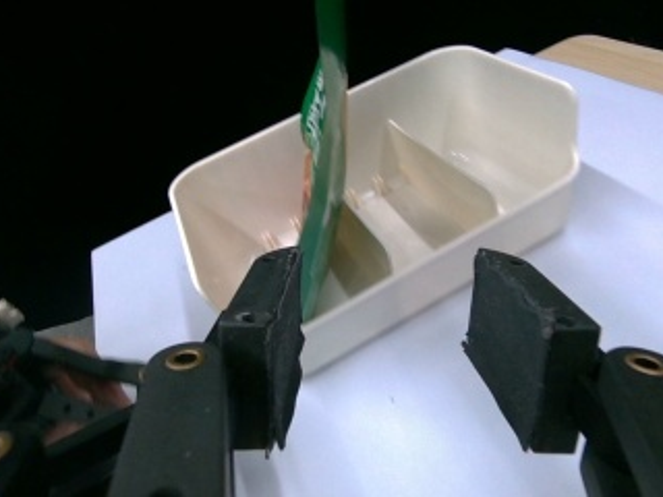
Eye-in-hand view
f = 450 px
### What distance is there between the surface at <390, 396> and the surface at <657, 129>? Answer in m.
Roughly 0.294 m.

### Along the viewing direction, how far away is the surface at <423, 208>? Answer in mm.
Roughly 348 mm.

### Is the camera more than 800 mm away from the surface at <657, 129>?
No.

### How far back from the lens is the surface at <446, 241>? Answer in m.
Roughly 0.317 m.

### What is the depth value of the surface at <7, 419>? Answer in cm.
Roughly 18.6 cm.

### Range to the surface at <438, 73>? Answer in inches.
Roughly 13.4 in.

